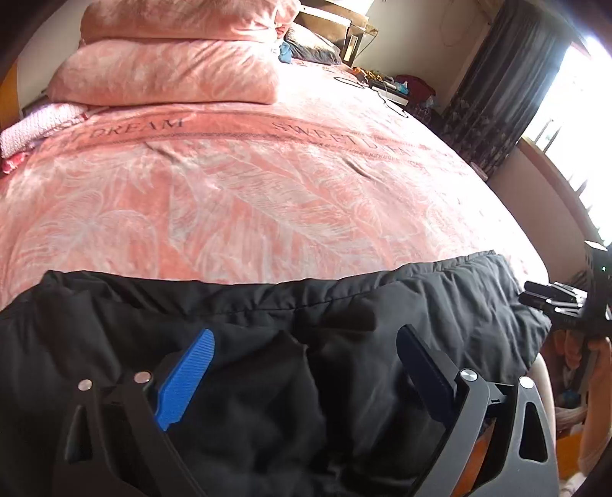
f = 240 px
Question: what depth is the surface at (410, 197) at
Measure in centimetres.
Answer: Depth: 39.3 cm.

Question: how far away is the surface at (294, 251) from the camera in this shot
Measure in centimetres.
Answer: It's 24.3 cm away.

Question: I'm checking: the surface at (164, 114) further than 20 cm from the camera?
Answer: yes

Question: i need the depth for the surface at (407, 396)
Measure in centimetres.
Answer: Its depth is about 14.2 cm.

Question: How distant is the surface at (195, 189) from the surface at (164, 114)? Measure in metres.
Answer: About 0.271 m, straight-line.

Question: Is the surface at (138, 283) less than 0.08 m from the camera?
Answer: no

